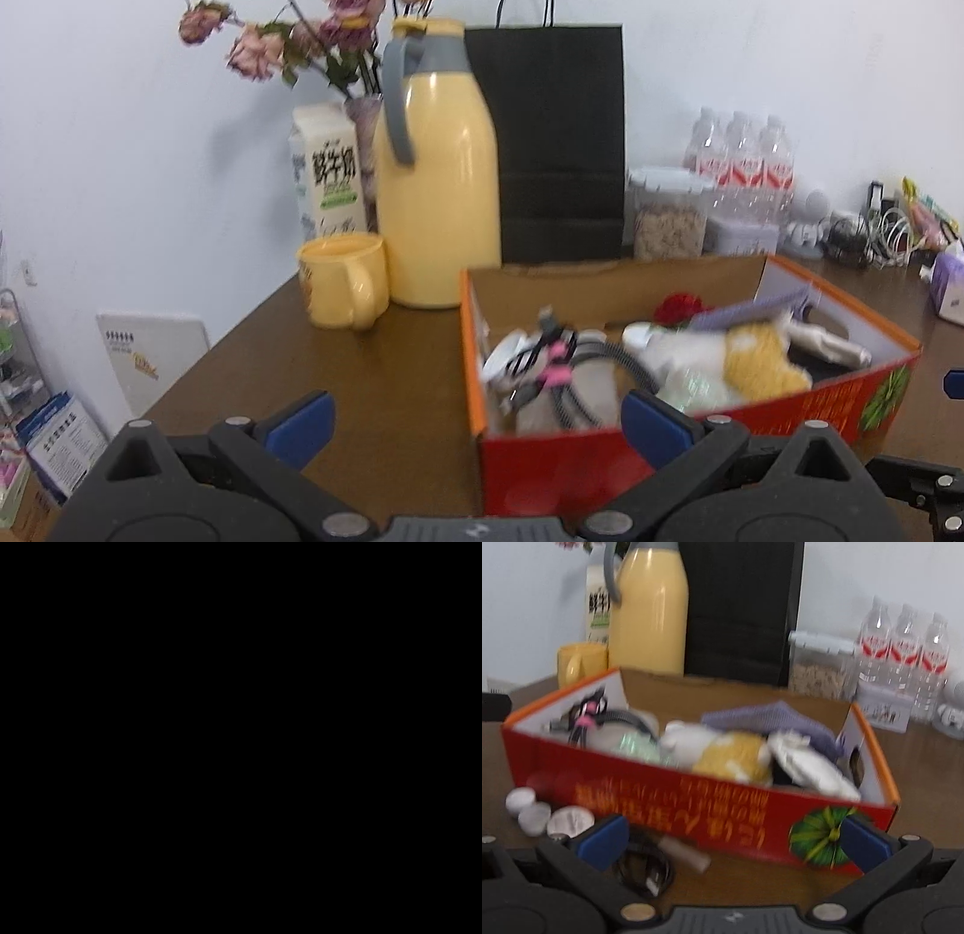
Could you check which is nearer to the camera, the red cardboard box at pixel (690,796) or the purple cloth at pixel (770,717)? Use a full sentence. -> Checking the red cardboard box at pixel (690,796) against the purple cloth at pixel (770,717), the one with less depth is the red cardboard box.
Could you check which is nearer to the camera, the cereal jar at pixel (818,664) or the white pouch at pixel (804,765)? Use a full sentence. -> Checking the cereal jar at pixel (818,664) against the white pouch at pixel (804,765), the one with less depth is the white pouch.
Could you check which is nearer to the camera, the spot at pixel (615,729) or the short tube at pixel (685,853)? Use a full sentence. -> Checking the spot at pixel (615,729) against the short tube at pixel (685,853), the one with less depth is the short tube at pixel (685,853).
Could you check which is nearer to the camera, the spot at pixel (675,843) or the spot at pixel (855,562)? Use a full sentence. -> Checking the spot at pixel (675,843) against the spot at pixel (855,562), the one with less depth is the spot at pixel (675,843).
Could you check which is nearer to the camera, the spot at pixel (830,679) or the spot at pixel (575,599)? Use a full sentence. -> Checking the spot at pixel (830,679) against the spot at pixel (575,599), the one with less depth is the spot at pixel (830,679).
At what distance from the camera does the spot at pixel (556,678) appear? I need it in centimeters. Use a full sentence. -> The spot at pixel (556,678) sits 61.7 centimetres from the camera.
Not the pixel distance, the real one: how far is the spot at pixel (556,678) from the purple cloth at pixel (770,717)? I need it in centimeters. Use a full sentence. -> The real-world distance between the spot at pixel (556,678) and the purple cloth at pixel (770,717) is approximately 53.4 centimetres.
